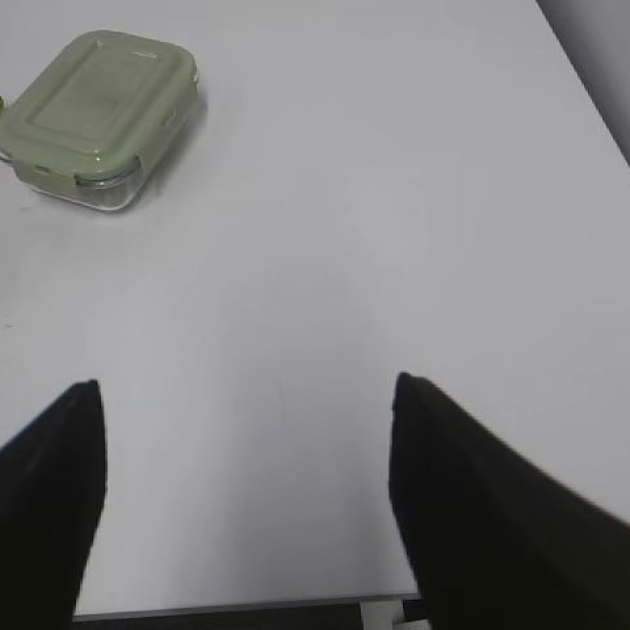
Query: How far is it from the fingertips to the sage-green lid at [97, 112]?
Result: about 352 mm
